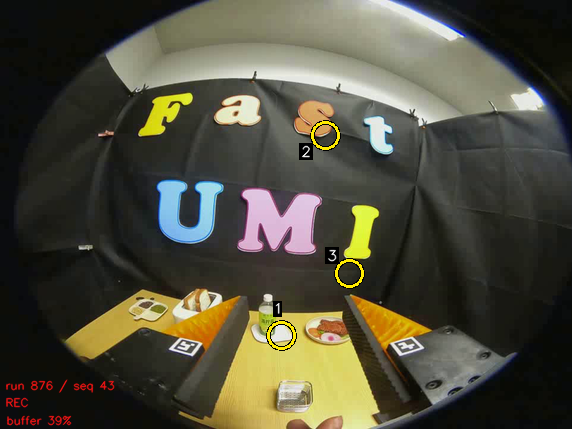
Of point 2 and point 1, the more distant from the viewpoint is point 2.
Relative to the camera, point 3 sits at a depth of 89.6 cm.
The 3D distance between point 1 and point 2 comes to 101.4 cm.
